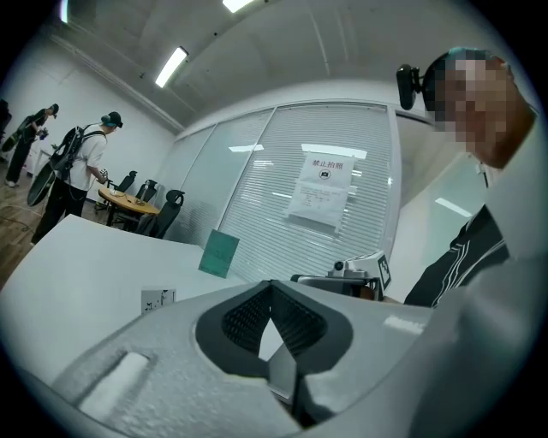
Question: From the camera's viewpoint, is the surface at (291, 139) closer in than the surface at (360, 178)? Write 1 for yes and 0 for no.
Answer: 0

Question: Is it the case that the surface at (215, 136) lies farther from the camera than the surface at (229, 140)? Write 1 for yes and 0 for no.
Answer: 1

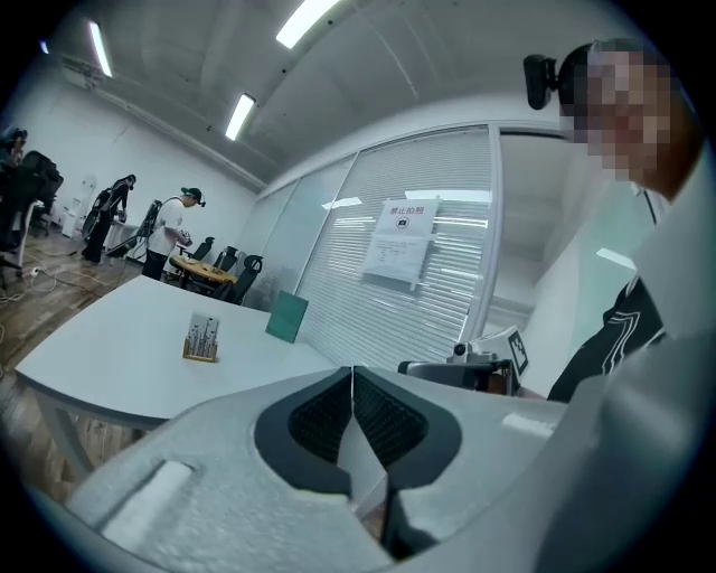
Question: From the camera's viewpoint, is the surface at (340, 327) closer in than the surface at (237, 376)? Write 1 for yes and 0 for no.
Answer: 0

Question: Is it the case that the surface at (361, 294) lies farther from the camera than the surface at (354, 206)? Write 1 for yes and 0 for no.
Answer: 0

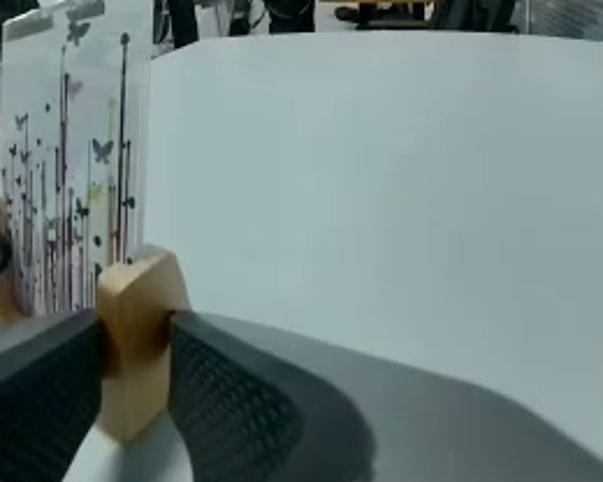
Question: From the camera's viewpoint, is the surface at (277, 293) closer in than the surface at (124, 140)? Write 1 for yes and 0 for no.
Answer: 0

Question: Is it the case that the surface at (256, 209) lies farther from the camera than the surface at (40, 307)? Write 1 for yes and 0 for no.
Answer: 1

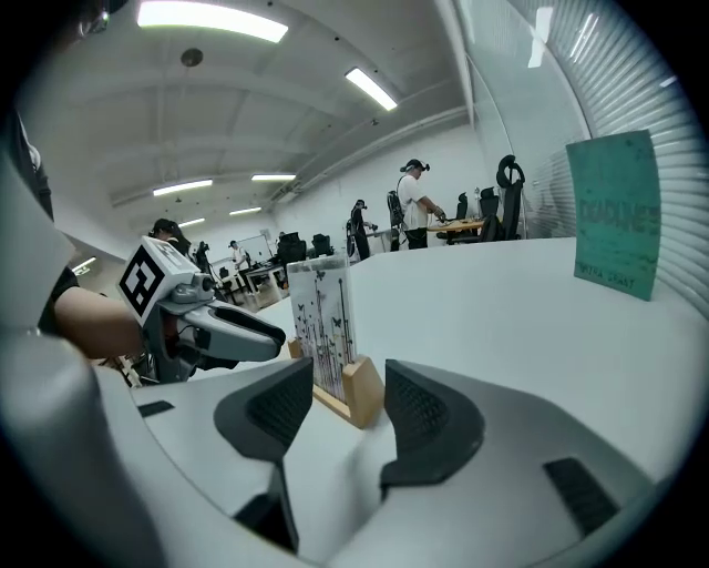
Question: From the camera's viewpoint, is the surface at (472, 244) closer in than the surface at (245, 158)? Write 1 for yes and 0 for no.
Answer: 1

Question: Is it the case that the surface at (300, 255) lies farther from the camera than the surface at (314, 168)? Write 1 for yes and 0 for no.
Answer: 0

